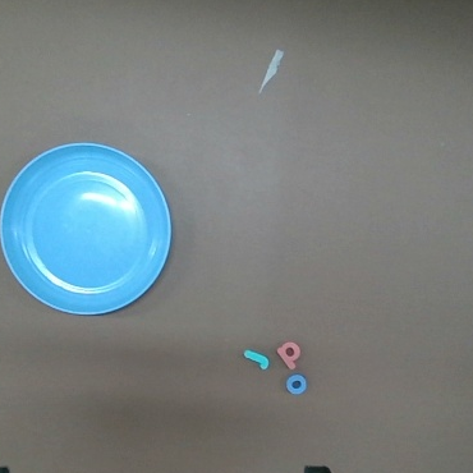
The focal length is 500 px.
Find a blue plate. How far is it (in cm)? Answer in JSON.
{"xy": [85, 212], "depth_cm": 59.7}
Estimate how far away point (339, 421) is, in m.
0.63
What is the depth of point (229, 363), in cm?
62.0
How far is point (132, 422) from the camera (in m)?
0.63
